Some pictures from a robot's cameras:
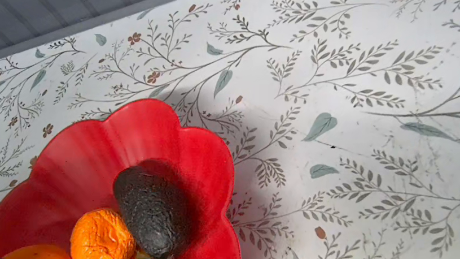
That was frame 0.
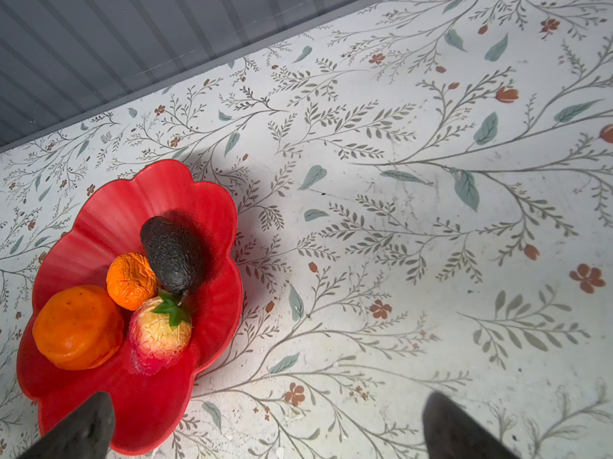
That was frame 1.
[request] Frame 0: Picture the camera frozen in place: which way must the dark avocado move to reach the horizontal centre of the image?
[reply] right
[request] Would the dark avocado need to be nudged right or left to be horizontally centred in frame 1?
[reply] right
